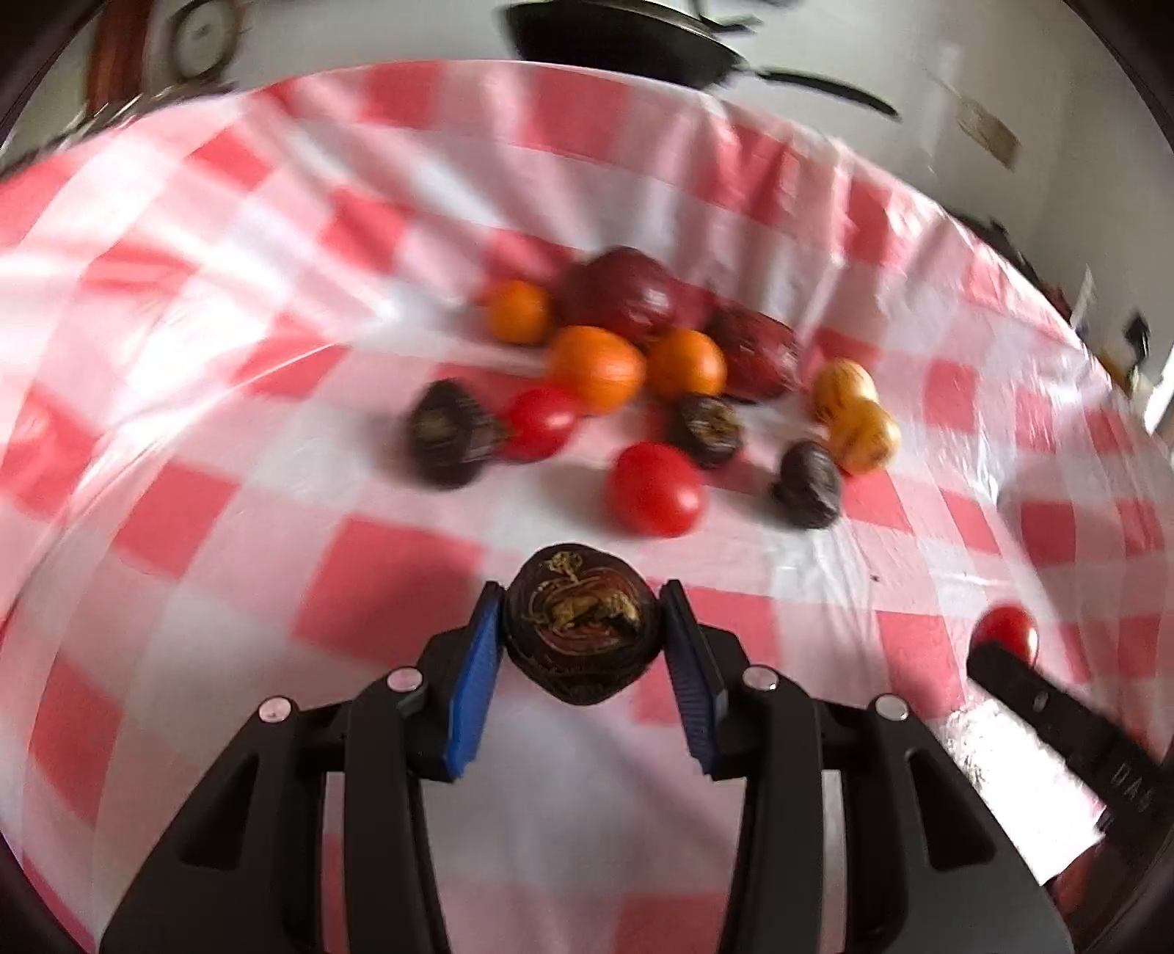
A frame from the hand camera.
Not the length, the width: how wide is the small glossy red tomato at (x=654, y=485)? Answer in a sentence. That'd be about 37 millimeters.
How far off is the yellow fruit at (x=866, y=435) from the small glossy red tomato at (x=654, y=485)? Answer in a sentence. I get 137 millimeters.
